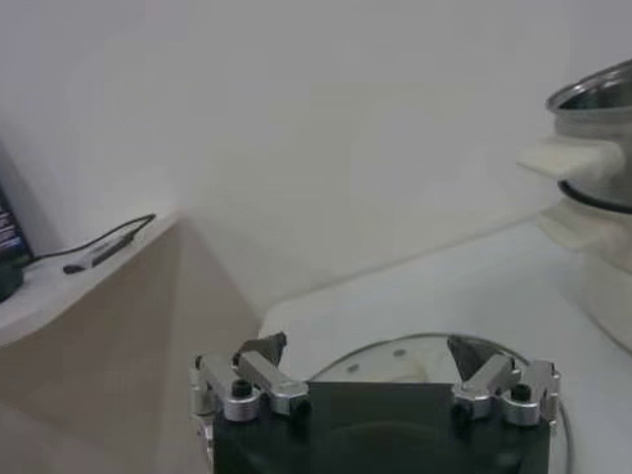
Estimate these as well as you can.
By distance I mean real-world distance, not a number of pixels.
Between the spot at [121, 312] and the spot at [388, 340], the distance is 505 millimeters.
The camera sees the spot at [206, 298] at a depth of 750 millimeters.
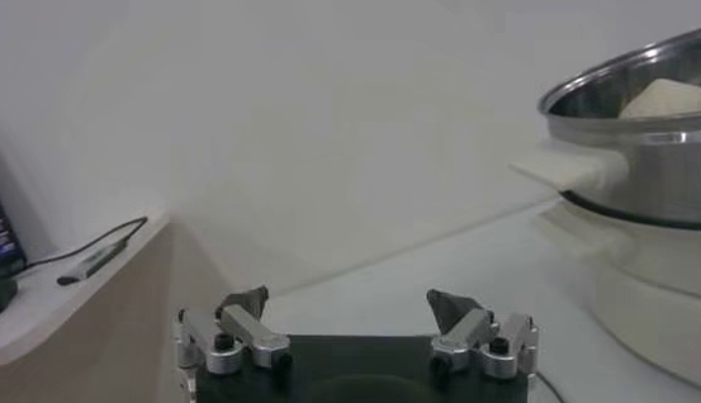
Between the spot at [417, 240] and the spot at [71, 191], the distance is 561 millimeters.
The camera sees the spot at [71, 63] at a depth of 585 millimeters.
